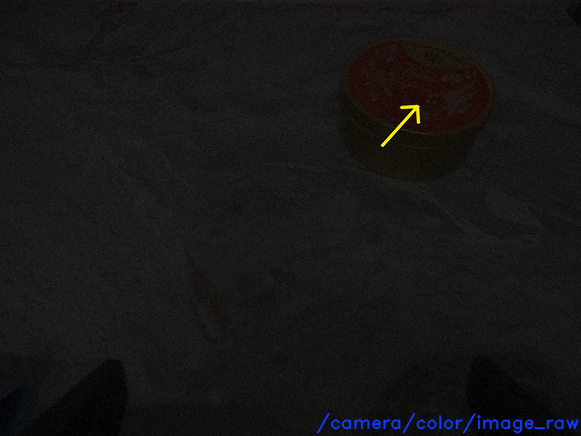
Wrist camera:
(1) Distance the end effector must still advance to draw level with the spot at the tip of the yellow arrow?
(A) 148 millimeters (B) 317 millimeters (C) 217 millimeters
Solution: (A)
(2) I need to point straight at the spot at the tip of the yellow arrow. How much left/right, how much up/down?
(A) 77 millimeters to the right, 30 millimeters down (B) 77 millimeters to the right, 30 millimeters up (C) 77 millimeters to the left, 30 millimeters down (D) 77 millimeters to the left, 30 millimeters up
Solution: (B)
